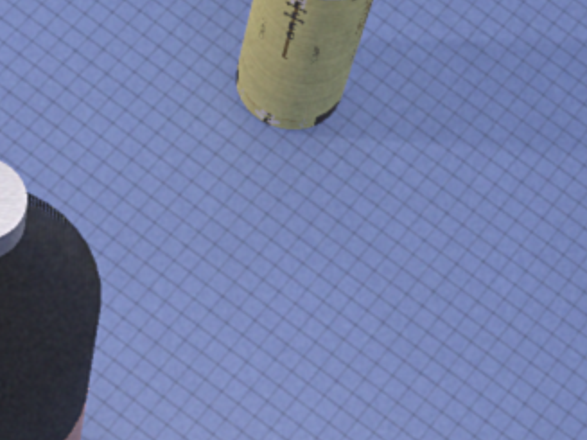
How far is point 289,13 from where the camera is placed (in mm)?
1054

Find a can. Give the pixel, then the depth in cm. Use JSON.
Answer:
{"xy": [309, 11], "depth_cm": 104.6}

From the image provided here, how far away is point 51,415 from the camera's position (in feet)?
2.825

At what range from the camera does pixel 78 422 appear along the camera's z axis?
913 mm

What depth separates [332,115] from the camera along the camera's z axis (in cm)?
115.9

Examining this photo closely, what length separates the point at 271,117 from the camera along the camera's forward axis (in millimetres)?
1140

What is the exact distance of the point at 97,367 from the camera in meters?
1.087

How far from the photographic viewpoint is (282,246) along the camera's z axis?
1125 millimetres

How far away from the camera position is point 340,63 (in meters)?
1.098
